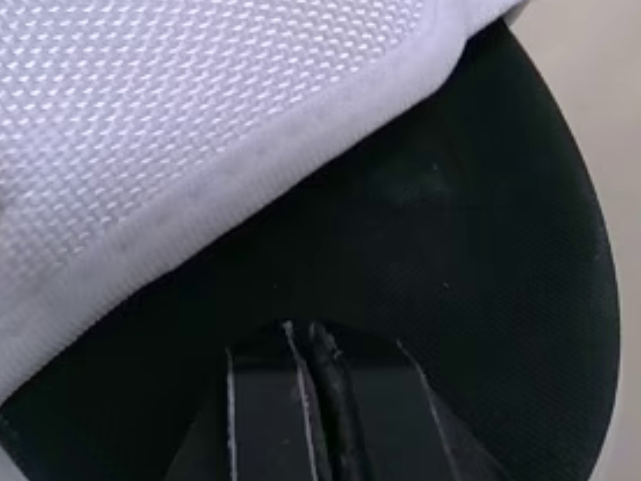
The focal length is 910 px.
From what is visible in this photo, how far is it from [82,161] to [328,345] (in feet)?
0.10

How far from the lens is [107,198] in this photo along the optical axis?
85mm

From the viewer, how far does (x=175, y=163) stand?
8.8 cm

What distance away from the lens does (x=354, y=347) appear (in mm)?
83

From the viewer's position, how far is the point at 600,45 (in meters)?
0.16

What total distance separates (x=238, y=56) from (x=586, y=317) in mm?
51

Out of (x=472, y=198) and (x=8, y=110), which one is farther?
(x=472, y=198)

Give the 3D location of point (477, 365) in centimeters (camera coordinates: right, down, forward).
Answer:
(1.7, 1.4, 10.4)

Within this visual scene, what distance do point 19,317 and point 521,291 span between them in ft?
0.19

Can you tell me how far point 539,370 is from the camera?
0.349 feet

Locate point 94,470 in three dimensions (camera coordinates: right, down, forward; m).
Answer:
(-0.023, 0.023, 0.089)

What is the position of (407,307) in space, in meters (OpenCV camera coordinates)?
(0.010, 0.008, 0.104)

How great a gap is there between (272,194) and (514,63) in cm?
4.5

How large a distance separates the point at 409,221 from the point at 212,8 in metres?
0.03

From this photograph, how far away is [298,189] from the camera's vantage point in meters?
0.10

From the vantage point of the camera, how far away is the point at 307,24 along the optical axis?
9.7 cm

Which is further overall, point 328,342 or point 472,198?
point 472,198

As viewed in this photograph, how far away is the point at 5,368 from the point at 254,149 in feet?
0.11

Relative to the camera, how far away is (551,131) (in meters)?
0.12

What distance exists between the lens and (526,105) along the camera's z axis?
0.12m
